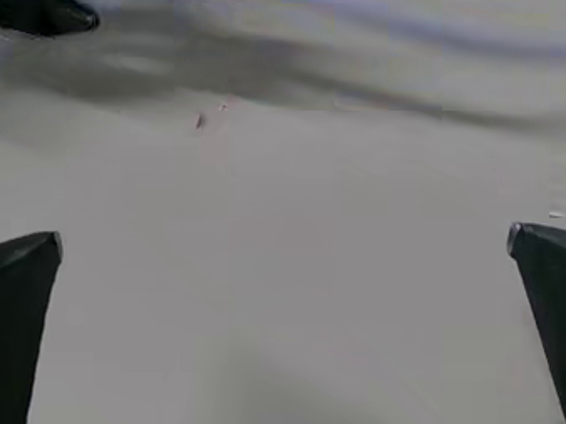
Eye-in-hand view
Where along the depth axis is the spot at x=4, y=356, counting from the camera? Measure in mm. 76mm.
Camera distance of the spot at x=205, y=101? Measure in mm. 221mm.
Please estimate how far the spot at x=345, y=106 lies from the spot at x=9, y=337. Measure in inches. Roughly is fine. 6in.
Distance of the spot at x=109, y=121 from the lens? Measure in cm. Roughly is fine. 23cm.
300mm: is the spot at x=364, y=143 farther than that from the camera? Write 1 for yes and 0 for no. 0
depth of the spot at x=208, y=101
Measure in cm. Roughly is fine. 22cm.
